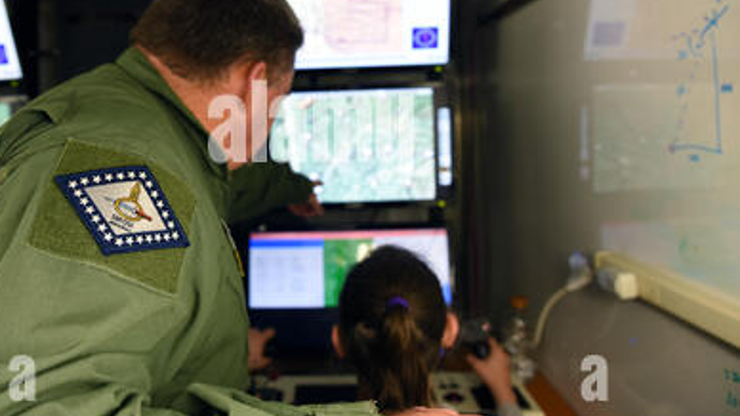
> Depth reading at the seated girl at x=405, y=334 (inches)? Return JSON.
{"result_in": 36}
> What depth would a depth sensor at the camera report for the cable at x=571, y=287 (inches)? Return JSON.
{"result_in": 49}
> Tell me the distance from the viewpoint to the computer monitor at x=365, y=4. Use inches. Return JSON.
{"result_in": 54}
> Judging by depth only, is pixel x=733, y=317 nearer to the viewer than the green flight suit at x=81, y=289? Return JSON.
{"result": false}
